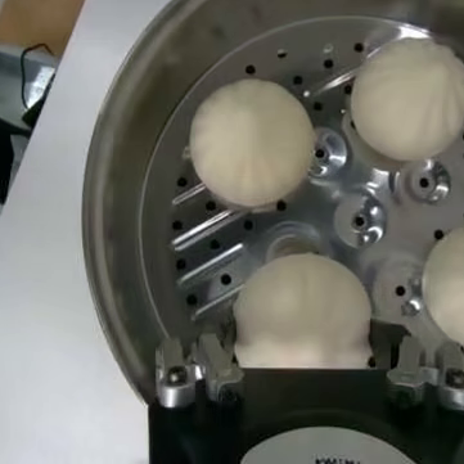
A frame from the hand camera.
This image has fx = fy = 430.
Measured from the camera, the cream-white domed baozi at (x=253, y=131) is 9 in away.
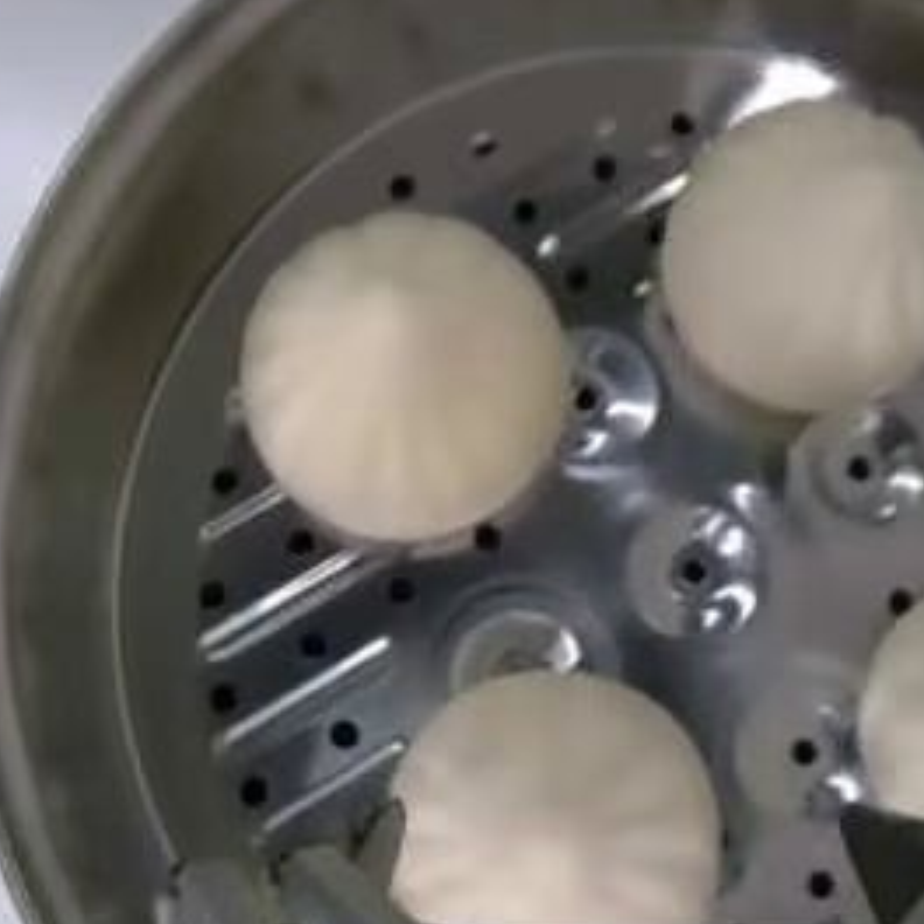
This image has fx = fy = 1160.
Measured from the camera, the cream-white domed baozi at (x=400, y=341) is 10 in away.
